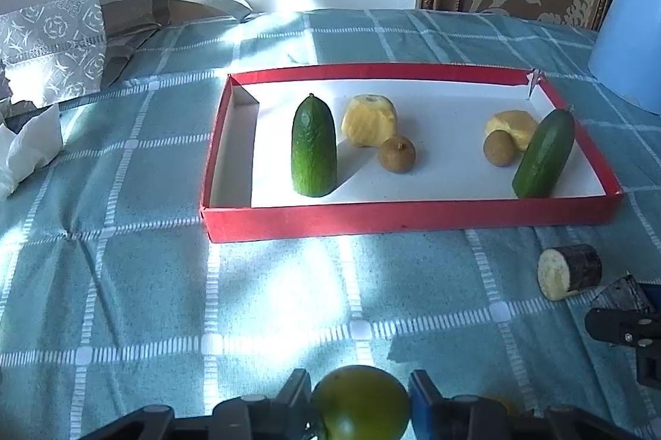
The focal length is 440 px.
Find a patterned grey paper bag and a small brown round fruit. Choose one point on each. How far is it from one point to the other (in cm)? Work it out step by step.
Patterned grey paper bag: pixel (51, 45), depth ≈ 35.6 cm
Small brown round fruit: pixel (398, 154), depth ≈ 32.0 cm
Offset in the image plane ≈ 41.2 cm
Depth offset = 35.6 - 32.0 = 3.6 cm
Total distance = √(offset in the image plane² + depth offset²) = √(41.2² + 3.6²) = 41.4 cm
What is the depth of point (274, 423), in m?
0.098
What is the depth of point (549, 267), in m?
0.273
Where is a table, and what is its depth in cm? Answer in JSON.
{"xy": [140, 252], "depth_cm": 28.4}
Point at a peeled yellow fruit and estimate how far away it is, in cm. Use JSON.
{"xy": [371, 119], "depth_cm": 33.2}
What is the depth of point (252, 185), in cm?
32.4
